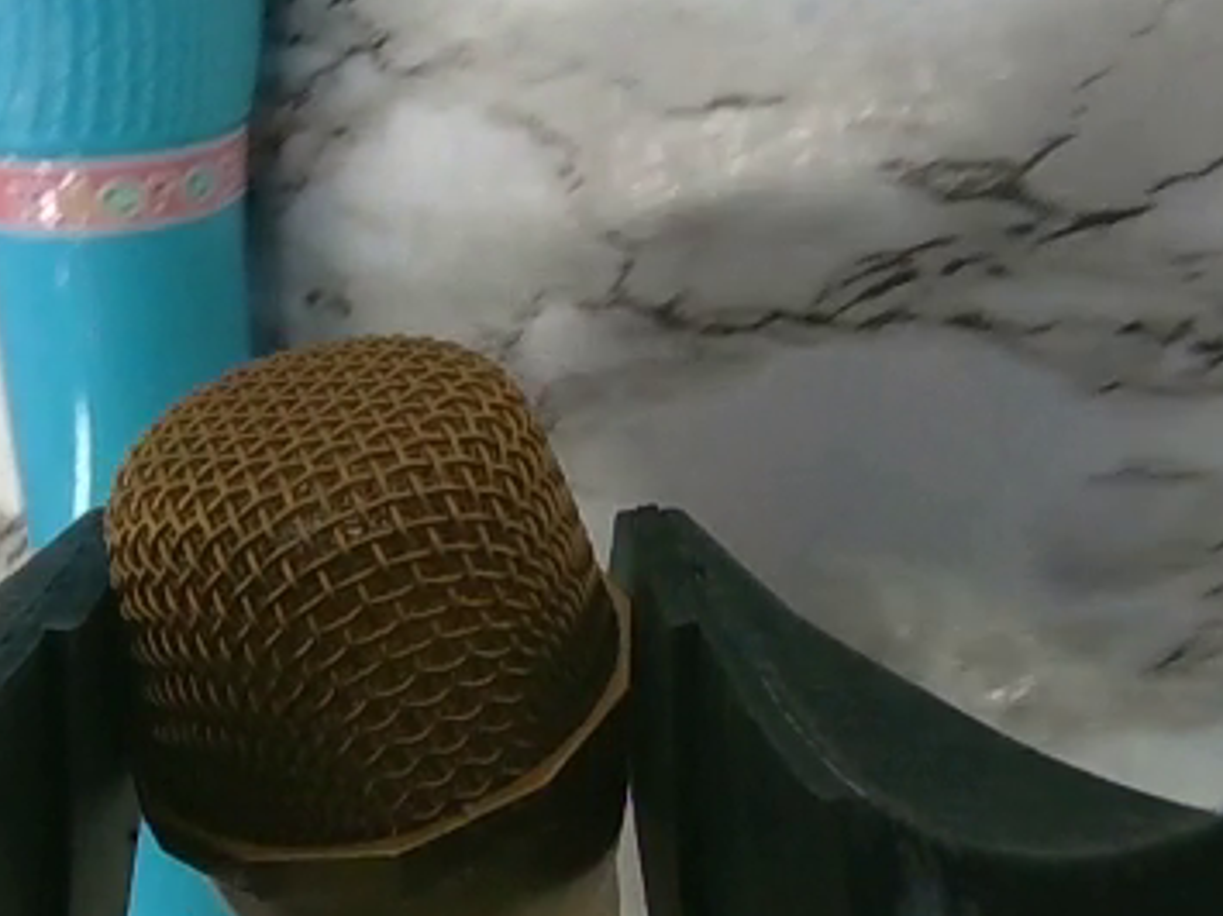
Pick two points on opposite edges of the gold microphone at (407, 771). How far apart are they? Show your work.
Physical size: about 4.4 cm
Edges: (142, 803), (625, 746)
Size in the image = sqrt((625 - 142)^2 + (803 - 746)^2) = 486 px
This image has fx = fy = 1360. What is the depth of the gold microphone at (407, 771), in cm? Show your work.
Depth = focal length * physical size / size in the image = 1360 * 4.4 / 486 = 12.3 cm
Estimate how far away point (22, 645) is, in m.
0.102
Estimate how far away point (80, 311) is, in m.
0.168
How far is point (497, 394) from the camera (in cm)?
13.1
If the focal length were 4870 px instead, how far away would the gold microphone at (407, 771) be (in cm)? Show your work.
Depth = focal length * physical size / size in the image = 4870 * 4.4 / 486 = 44.1 cm
